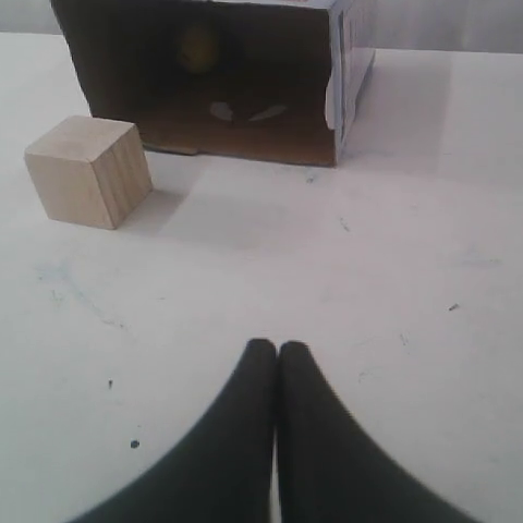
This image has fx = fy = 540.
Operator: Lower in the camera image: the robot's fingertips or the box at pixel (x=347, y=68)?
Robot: the robot's fingertips
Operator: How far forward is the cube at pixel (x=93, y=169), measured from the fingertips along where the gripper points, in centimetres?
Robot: 27.3 cm
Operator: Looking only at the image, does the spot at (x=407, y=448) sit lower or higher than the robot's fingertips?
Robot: lower
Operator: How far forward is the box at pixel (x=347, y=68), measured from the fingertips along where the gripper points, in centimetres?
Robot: 37.6 cm
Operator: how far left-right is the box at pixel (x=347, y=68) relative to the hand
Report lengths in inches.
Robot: 2.5 in right
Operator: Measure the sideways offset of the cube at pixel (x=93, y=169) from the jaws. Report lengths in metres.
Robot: 0.126 m left
